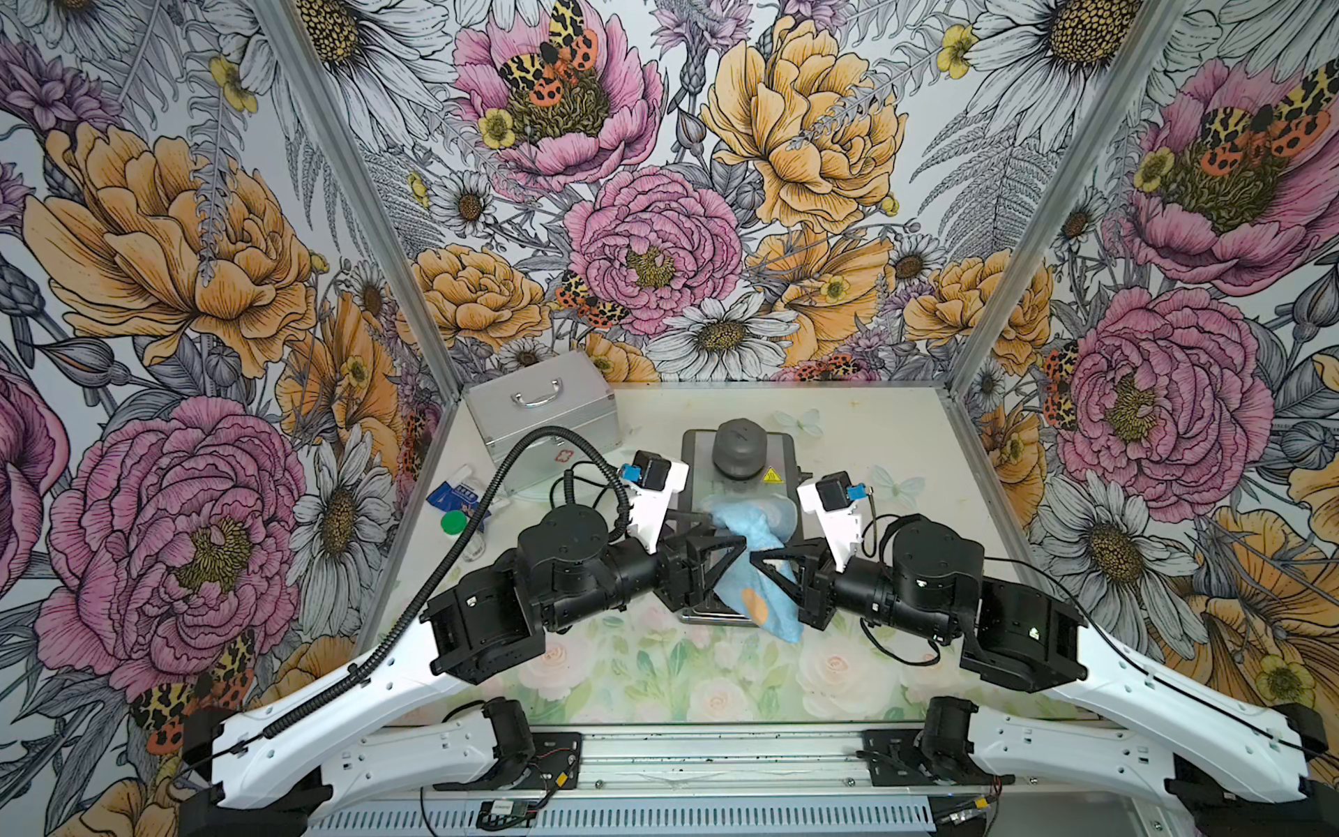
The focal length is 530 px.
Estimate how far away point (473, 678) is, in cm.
44.7
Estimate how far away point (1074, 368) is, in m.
0.909
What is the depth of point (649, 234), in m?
0.989
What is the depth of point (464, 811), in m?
0.722
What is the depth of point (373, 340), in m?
0.964
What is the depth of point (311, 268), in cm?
80.3
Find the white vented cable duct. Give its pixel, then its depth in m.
(452, 817), 0.714 m
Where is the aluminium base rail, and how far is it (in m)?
(682, 761), 0.769 m
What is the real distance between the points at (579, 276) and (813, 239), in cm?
45.9
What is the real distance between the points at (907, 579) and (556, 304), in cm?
89.2
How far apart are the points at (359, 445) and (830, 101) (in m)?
0.964
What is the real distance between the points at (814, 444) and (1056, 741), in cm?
65.9
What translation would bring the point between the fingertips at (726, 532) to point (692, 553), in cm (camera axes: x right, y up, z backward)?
-3.9, -0.4, 8.3
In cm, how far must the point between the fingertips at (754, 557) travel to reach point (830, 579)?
10.9
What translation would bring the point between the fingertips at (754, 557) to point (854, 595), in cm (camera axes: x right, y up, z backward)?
8.7, -1.7, 8.5
